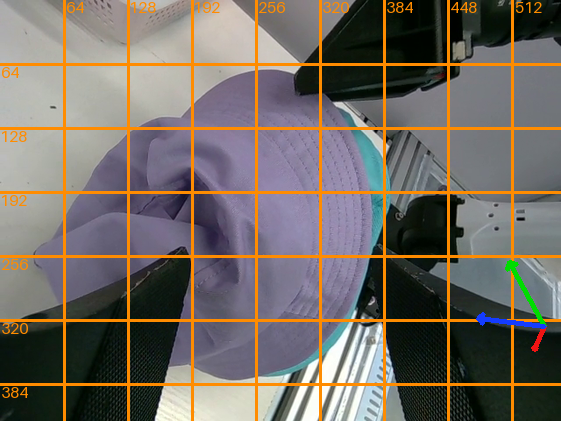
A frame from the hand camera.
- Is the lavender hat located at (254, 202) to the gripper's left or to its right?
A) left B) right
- A
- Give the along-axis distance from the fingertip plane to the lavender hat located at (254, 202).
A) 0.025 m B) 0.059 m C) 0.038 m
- C
